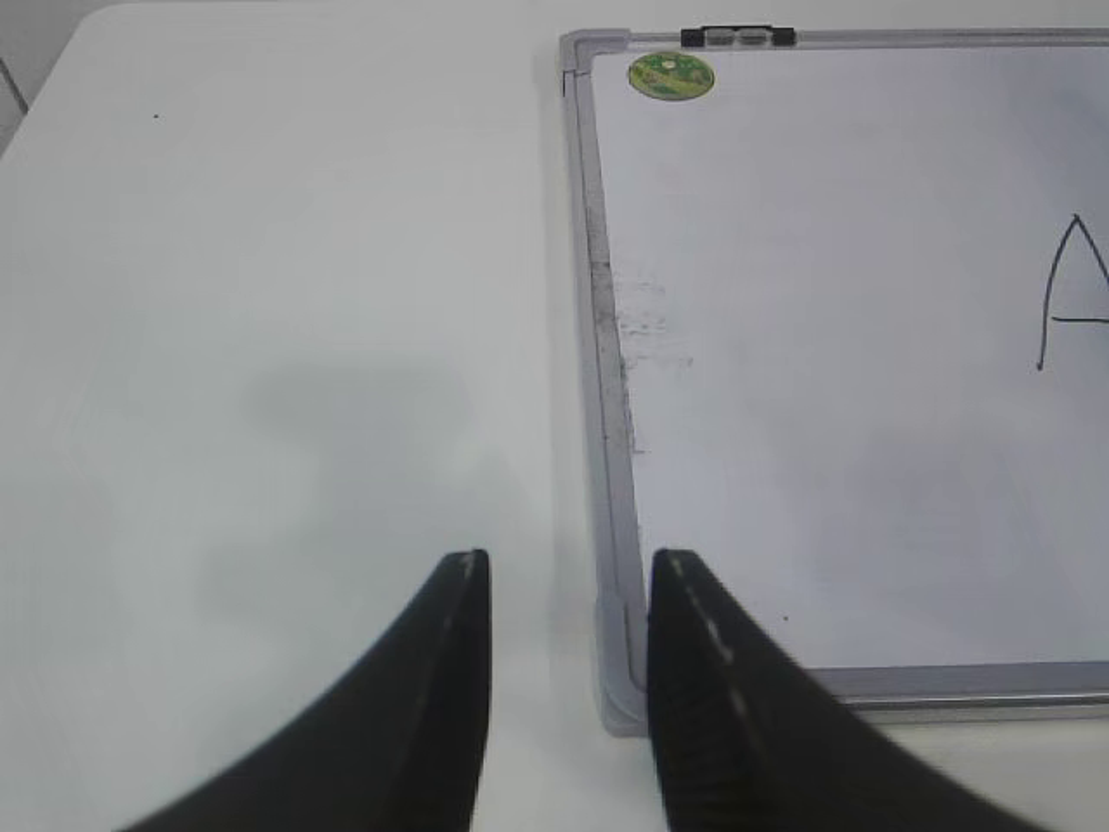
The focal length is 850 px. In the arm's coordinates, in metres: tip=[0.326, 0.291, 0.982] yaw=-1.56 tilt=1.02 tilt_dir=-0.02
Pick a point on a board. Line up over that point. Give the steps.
Board: at (849, 382)
Spot straight below the gripper: below the image
Error right in the image ~ 0.142 m
Error up in the image ~ 0.198 m
Image right, in the arm's axes = (cos(yaw), sin(yaw)) = (cos(-1.56), sin(-1.56)) = (0.011, -1.000)
Image up, in the arm's axes = (-sin(yaw), cos(yaw)) = (1.000, 0.011)
Move = error right * image right + error up * image up = 0.142 * (0.011, -1.000) + 0.198 * (1.000, 0.011) = (0.200, -0.140) m
Target = tip + move = (0.326, 0.291) + (0.200, -0.140) = (0.526, 0.151) m
Distance to move = sqrt(0.200**2 + (-0.140)**2) = 0.244 m
Lined up to begin with (within 0.02 m)? 0.244 >= 0.02, so no
